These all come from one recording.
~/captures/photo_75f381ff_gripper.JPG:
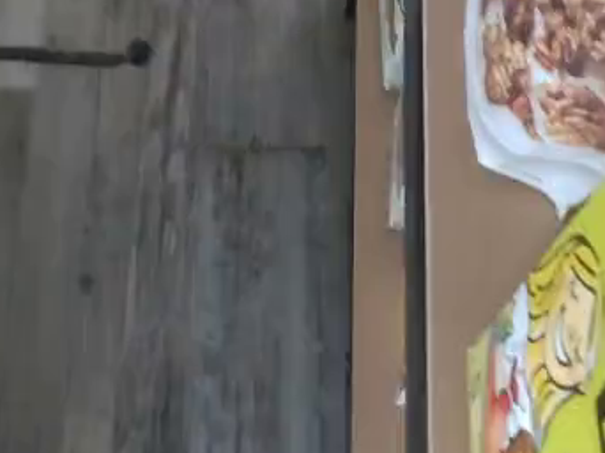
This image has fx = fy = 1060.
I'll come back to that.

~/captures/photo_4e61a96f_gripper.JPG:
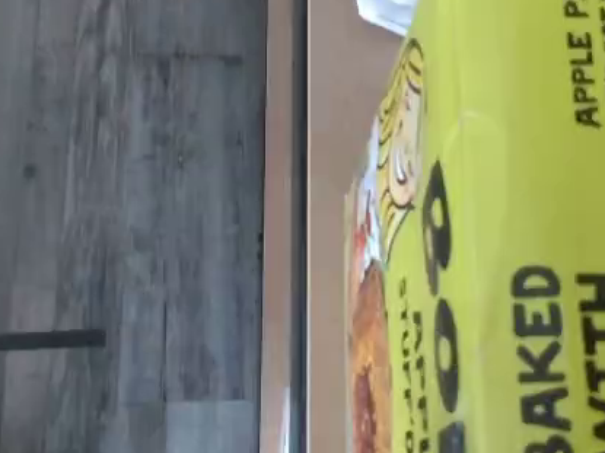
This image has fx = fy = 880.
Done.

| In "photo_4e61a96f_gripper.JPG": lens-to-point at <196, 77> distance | 109 centimetres |
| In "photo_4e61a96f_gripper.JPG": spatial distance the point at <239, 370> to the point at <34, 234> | 28 centimetres |
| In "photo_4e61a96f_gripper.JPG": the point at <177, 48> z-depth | 110 centimetres |
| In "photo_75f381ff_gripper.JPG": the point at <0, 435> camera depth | 105 centimetres |
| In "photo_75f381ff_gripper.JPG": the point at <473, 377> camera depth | 32 centimetres |
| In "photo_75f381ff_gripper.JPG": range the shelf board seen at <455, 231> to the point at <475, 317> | 3 centimetres |
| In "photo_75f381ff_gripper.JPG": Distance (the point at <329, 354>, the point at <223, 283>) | 13 centimetres |
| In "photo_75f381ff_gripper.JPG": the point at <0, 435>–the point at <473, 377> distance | 82 centimetres |
